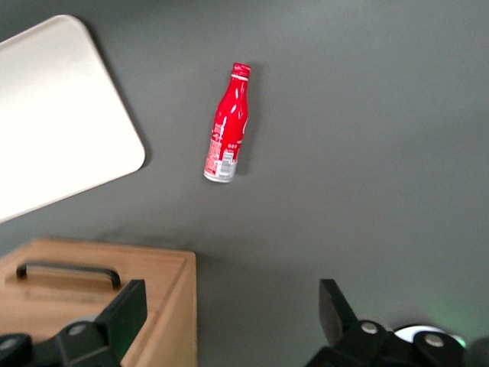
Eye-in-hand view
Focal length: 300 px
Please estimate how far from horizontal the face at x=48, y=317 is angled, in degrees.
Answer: 85
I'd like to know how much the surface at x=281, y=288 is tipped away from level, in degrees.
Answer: 0
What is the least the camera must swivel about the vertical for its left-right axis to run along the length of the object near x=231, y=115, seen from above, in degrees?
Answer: 76
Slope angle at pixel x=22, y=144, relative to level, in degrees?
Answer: 1
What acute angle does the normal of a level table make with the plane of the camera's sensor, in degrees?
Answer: 72
